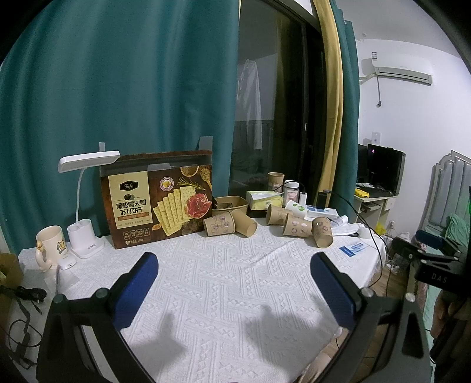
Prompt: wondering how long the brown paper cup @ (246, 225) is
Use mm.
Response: Along its longest axis, the brown paper cup @ (246, 225) measures 86 mm.

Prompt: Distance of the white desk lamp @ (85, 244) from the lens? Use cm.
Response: The white desk lamp @ (85, 244) lies at roughly 39 cm from the camera.

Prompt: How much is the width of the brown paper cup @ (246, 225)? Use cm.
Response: Edge to edge, the brown paper cup @ (246, 225) spans 6 cm.

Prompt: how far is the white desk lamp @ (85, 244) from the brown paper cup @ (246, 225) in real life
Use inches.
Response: As the crow flies, the brown paper cup @ (246, 225) to the white desk lamp @ (85, 244) is 20 in.

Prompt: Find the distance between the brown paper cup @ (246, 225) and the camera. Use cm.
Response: The brown paper cup @ (246, 225) sits 55 cm from the camera.

